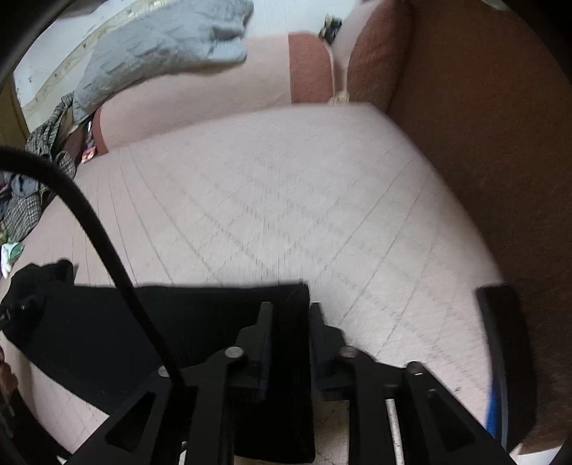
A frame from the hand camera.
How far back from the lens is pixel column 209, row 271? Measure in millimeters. approximately 176 millimeters
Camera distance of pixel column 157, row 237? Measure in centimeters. approximately 20.8 centimeters
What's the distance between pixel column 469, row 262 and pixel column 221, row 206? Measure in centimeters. approximately 26.0 centimeters
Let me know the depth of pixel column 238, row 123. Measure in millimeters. approximately 387 millimeters
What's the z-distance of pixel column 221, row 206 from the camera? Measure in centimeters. approximately 22.5 centimeters
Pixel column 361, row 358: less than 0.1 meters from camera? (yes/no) yes
